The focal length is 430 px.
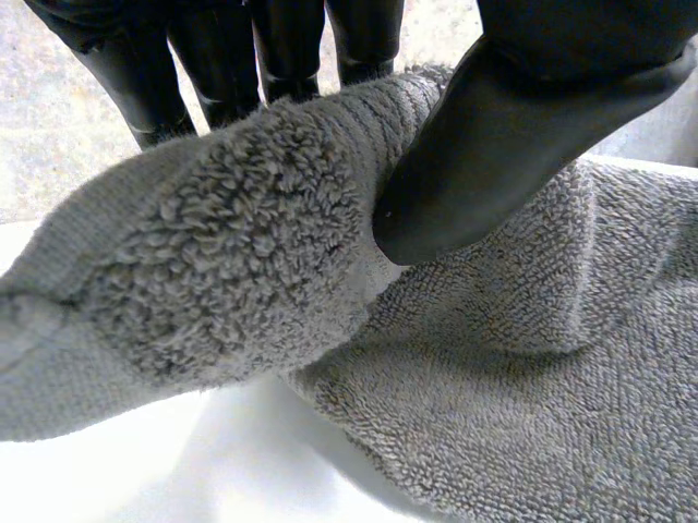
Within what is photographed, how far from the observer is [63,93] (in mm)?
561

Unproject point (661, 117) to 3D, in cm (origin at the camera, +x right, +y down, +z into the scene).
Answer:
(79.5, -37.9, 108.3)

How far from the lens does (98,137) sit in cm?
59.5

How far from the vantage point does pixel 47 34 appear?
53.4 cm

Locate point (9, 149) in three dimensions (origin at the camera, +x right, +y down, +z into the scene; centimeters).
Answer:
(-44.9, -15.2, 55.9)

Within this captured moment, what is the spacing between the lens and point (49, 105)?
0.56 m

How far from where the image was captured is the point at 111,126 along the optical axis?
59.8 cm

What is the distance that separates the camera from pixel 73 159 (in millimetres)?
592

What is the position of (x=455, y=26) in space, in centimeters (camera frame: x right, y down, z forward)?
(19.2, -43.5, 77.4)

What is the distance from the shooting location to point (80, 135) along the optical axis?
585 millimetres

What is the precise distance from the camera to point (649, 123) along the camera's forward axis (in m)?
1.07

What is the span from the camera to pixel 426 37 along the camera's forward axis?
758mm

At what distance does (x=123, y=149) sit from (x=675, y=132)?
1313 millimetres

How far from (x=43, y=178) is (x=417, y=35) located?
0.63 meters
